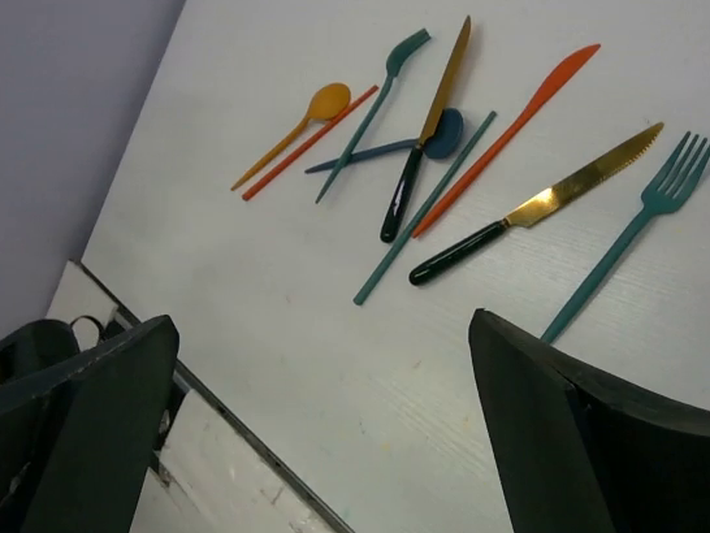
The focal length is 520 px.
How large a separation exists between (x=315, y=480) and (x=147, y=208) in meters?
0.445

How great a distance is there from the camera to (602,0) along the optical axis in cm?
36.1

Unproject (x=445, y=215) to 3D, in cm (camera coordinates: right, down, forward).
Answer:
(7.0, -4.0, 40.4)

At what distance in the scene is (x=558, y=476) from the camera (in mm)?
92

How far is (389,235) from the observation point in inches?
16.62

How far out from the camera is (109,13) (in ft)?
2.287

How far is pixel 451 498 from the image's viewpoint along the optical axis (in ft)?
1.165

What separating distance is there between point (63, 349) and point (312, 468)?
27.6 centimetres

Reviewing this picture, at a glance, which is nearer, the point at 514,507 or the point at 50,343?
the point at 514,507

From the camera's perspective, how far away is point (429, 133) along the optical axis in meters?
0.409

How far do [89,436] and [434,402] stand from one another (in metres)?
0.309

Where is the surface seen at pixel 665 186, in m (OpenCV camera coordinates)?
(0.187, -0.048, 0.311)

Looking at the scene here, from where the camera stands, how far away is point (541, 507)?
0.100 meters

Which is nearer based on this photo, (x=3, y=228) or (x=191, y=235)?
(x=191, y=235)

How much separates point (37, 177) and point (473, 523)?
0.715m

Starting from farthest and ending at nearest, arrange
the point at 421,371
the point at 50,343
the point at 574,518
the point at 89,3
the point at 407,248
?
the point at 89,3 > the point at 50,343 > the point at 407,248 > the point at 421,371 > the point at 574,518

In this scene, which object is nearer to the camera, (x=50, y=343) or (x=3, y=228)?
(x=50, y=343)

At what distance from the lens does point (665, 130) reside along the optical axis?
32.0cm

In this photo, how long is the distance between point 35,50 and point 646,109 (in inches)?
28.12

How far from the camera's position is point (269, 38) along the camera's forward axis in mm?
600

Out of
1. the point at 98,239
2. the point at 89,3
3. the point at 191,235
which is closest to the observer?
the point at 191,235

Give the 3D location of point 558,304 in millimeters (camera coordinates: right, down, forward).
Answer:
(133, 25, 339)

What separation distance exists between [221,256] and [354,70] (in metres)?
0.243
